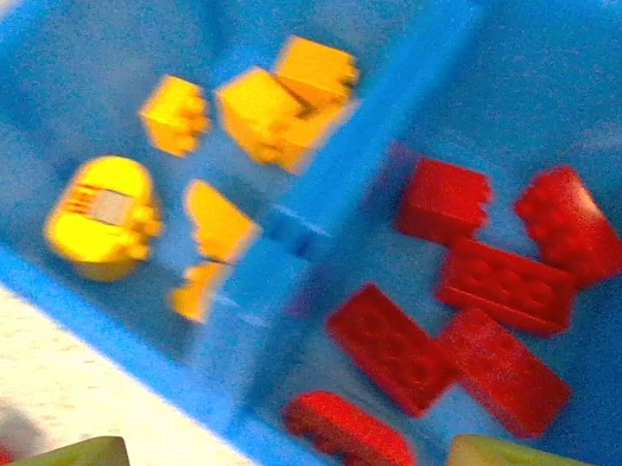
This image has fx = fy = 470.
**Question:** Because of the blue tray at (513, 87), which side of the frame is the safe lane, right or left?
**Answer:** left

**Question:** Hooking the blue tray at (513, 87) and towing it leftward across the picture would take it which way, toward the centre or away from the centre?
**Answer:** toward the centre

